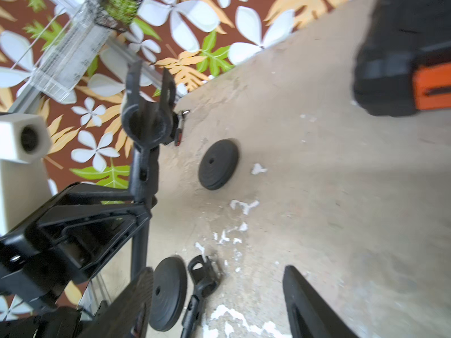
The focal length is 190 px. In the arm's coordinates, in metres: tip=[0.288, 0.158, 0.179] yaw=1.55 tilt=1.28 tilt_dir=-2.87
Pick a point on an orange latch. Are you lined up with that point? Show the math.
Orange latch: at (441, 80)
Where the gripper would land if lowered straight down: (334, 310)
Error right in the image ≈ 0.155 m
Error up in the image ≈ 0.136 m
Image right, in the arm's axes = (cos(yaw), sin(yaw)) = (cos(1.55), sin(1.55)) = (0.021, 1.000)
Image up, in the arm's axes = (-sin(yaw), cos(yaw)) = (-1.000, 0.021)
Move = error right × image right + error up × image up = 0.155 × (0.021, 1.000) + 0.136 × (-1.000, 0.021) = (-0.133, 0.158) m
Target = tip + move = (0.288, 0.158) + (-0.133, 0.158) = (0.155, 0.316) m
Length of the move = √((-0.133)² + 0.158²) = 0.207 m
Lined up (within 0.02 m)? 0.207 ≥ 0.02, so no
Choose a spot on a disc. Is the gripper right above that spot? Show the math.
Disc: at (220, 159)
Where the gripper would land if lowered straight down: (334, 310)
Error right in the image ≈ -0.123 m
Error up in the image ≈ 0.245 m
Image right, in the arm's axes = (cos(yaw), sin(yaw)) = (cos(1.55), sin(1.55)) = (0.021, 1.000)
Image up, in the arm's axes = (-sin(yaw), cos(yaw)) = (-1.000, 0.021)
Move = error right × image right + error up × image up = -0.123 × (0.021, 1.000) + 0.245 × (-1.000, 0.021) = (-0.248, -0.118) m
Target = tip + move = (0.288, 0.158) + (-0.248, -0.118) = (0.040, 0.040) m
Length of the move = √((-0.248)² + (-0.118)²) = 0.275 m
Lined up (within 0.02 m)? 0.275 ≥ 0.02, so no
